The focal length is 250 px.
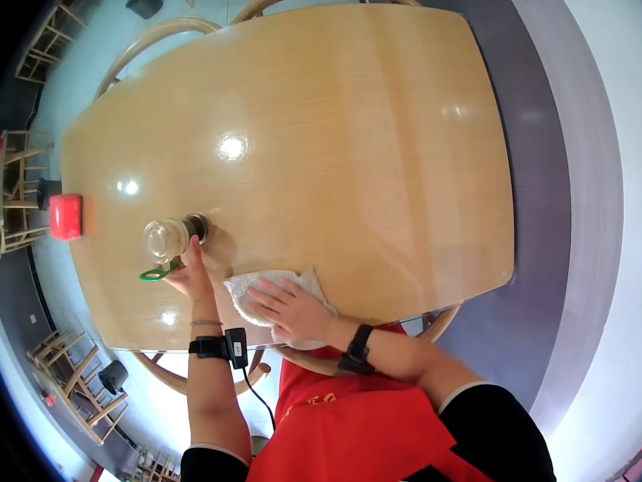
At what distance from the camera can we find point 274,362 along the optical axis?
100.1 cm

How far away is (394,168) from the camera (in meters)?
1.076

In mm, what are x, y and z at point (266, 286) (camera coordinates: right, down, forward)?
(-102, 83, 440)

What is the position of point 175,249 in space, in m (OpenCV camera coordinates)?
(-0.214, 0.014, 0.314)

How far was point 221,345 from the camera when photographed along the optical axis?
1.175 ft

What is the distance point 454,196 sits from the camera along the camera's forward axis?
2.388 feet

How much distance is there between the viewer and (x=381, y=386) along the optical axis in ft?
1.261

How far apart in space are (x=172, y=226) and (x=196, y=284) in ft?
0.359

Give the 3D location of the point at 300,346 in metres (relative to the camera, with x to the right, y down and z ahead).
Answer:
(-0.045, 0.208, 0.457)

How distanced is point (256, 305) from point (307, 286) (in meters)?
0.106

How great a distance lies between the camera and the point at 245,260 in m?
0.456

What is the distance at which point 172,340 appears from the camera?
516mm

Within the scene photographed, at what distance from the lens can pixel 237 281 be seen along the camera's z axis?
44.5 centimetres

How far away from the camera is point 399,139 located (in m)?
0.984

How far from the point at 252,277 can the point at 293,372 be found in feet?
1.041
